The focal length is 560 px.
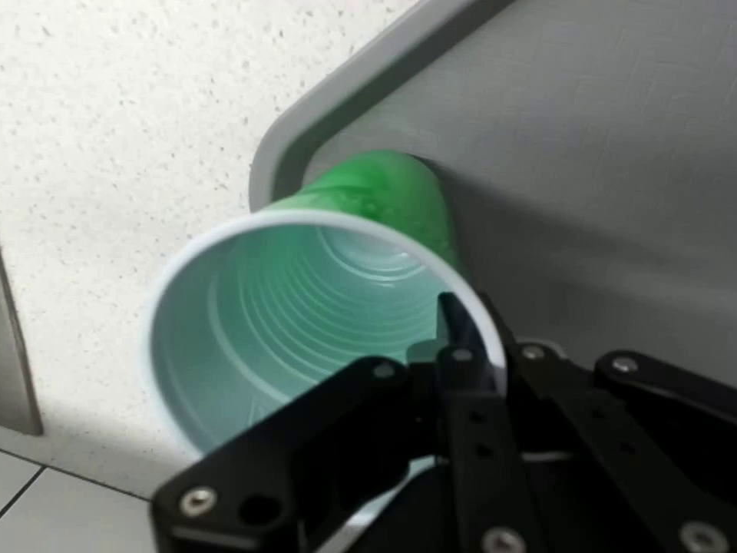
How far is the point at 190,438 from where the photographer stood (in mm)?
156

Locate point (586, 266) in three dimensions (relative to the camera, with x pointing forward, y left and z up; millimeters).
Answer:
(234, -90, 4)

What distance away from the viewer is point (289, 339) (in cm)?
19.9

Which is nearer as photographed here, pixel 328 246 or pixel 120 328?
pixel 328 246

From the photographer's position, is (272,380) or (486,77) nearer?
(272,380)

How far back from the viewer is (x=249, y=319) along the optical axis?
0.619ft

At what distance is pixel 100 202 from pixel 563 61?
23.4cm

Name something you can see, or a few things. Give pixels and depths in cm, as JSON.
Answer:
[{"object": "cup", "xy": [328, 306], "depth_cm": 21.8}]

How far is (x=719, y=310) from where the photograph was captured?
0.228 metres

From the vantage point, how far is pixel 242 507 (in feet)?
0.283

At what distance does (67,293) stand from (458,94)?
0.262 meters

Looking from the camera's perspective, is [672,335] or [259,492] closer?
[259,492]

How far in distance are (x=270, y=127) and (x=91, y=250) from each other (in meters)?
0.145

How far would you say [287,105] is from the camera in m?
0.241

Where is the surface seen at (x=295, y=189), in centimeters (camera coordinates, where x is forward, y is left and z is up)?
(25.2, 3.3, 3.9)

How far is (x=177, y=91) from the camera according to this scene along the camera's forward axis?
0.251 meters

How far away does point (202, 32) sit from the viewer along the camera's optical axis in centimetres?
23.4

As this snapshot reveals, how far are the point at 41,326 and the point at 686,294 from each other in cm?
36.5
